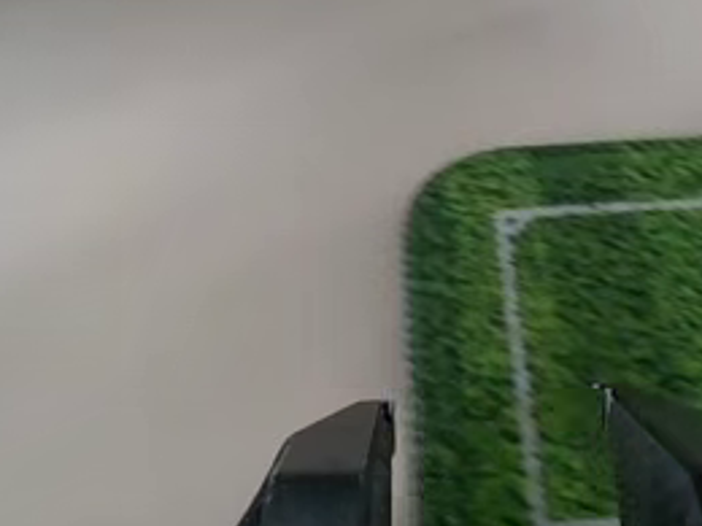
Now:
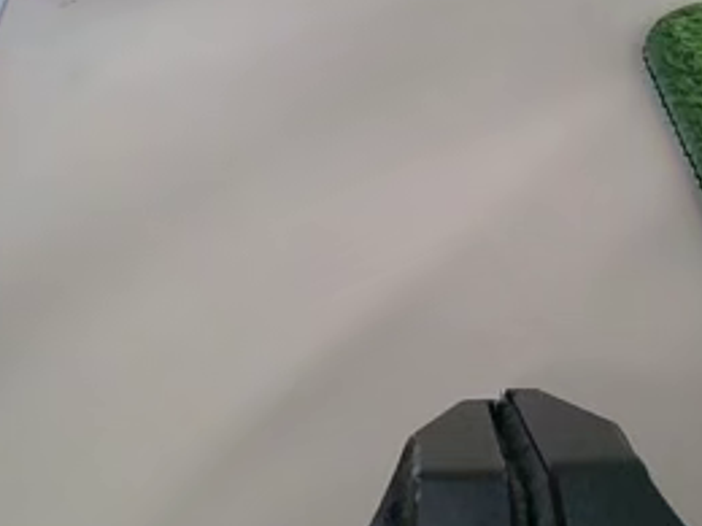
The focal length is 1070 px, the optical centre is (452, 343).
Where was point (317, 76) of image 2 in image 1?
[51, 223]
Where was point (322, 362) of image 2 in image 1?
out of view
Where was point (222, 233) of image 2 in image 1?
out of view
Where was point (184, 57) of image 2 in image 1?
out of view
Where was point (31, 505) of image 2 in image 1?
out of view
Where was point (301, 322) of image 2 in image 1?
out of view
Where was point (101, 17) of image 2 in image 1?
out of view
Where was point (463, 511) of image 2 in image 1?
on the gripper
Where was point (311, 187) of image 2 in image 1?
out of view
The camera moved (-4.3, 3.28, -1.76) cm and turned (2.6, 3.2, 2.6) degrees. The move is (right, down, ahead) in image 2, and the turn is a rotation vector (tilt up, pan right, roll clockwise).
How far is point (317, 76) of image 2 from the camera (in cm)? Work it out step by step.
In image 1: (51, 223)
Lens distortion: small
With the camera's turn undone = (51, 223) rotated by (-2.6, -3.2, -2.6) degrees = (-21, 290)
Disparity in x = -21 - 317 = -338 px
Pixels from centre = -21 - 452 = -473 px
Depth = (focal length × move right - pixels from centre × move ahead) / disparity = (1070 × (-4.3) - (-473) × (-1.76)) / (-338) = (-4601 - 832.48) / (-338) = -5433.48 / (-338) = 16.1 cm
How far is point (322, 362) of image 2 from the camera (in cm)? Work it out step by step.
In image 1: out of view, so can't triangulate
Estimated depth ≈ 12.1 cm
